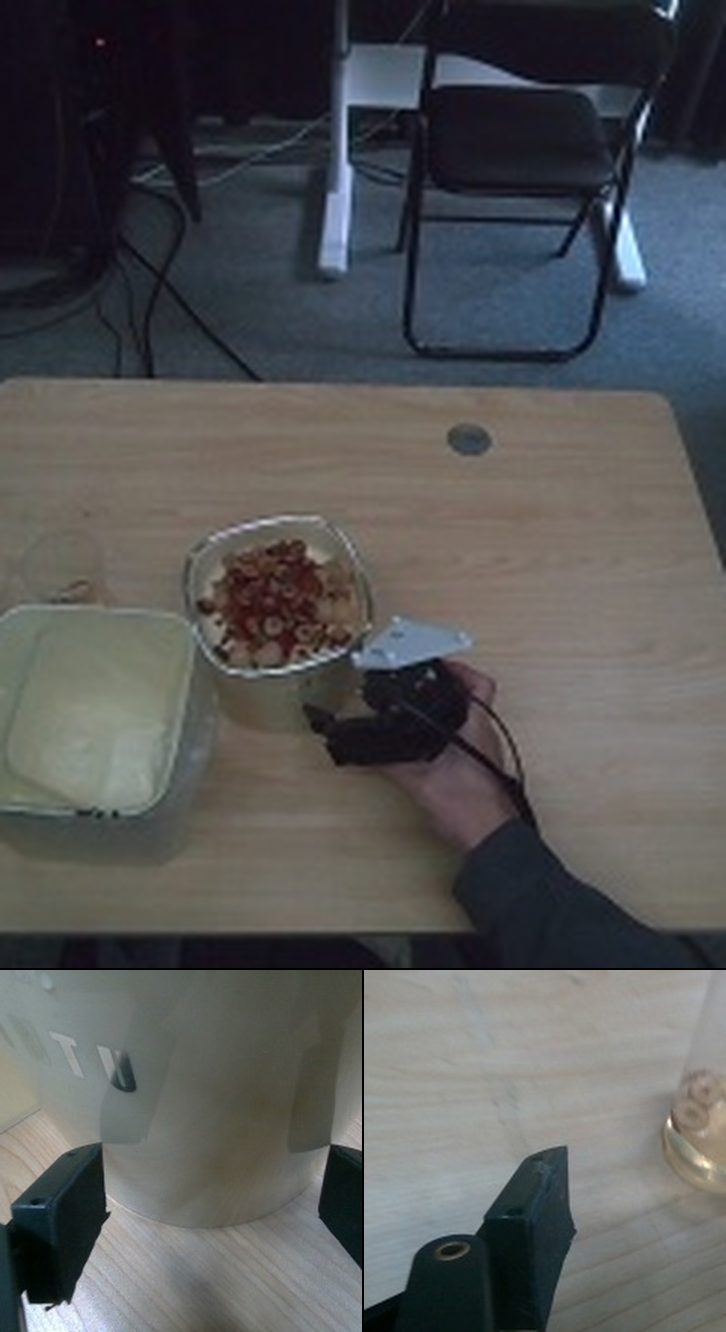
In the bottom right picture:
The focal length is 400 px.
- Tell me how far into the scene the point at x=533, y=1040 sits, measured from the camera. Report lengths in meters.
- About 0.208 meters
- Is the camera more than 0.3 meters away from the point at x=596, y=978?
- No
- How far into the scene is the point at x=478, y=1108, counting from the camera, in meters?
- About 0.185 meters
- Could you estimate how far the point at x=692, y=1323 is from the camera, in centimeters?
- About 13.7 centimeters
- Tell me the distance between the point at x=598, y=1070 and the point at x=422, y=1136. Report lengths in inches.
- About 3.4 inches
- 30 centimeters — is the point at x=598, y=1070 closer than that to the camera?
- Yes
